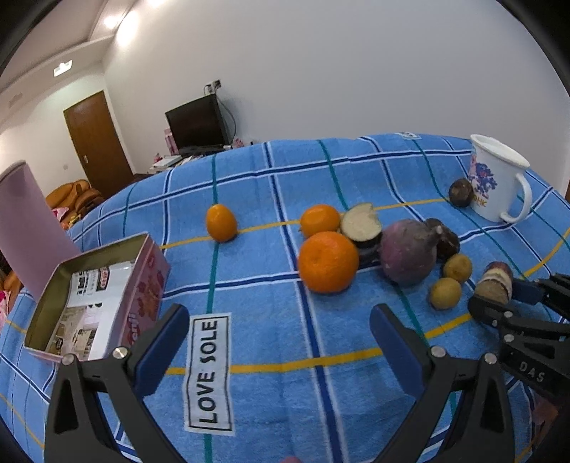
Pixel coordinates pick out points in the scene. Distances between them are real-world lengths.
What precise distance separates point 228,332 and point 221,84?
1825 mm

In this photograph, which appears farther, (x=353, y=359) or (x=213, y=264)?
(x=213, y=264)

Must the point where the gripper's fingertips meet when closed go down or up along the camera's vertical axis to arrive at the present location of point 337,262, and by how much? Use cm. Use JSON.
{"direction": "up", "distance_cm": 2.2}

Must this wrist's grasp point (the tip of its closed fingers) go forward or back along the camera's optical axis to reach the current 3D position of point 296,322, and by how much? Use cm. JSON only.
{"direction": "forward", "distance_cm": 1.9}

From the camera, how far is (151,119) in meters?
2.116

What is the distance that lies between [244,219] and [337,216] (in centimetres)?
11.5

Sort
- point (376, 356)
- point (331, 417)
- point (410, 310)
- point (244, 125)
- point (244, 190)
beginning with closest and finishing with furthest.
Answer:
point (331, 417), point (376, 356), point (410, 310), point (244, 190), point (244, 125)

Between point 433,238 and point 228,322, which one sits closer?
point 433,238

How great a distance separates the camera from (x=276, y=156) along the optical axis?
11.06 inches

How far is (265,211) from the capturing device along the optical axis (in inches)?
10.52

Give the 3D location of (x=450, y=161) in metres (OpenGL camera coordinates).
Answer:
(0.275, 0.132, -0.250)

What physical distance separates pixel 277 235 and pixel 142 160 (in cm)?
382.1

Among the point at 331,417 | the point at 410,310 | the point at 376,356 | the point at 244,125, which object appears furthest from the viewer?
the point at 244,125

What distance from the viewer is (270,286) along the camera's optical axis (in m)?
0.182

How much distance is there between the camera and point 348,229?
0.174 m

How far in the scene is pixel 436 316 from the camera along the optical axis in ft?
0.426

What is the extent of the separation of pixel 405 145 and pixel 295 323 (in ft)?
0.967

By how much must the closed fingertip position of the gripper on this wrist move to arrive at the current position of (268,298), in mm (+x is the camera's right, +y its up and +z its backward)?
(-8, -9, -42)

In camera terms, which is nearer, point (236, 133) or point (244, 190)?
point (244, 190)

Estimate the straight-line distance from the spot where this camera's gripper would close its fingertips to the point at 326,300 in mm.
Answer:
50

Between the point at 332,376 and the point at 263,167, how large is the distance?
0.253 meters

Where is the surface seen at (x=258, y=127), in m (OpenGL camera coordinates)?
(-0.151, 0.865, -1.453)

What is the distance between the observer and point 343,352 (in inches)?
4.99

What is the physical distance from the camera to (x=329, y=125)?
1166mm

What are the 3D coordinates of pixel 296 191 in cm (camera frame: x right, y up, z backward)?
(2.2, 6.6, -27.0)

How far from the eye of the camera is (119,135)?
9.601 feet

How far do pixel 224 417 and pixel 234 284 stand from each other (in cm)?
11.5
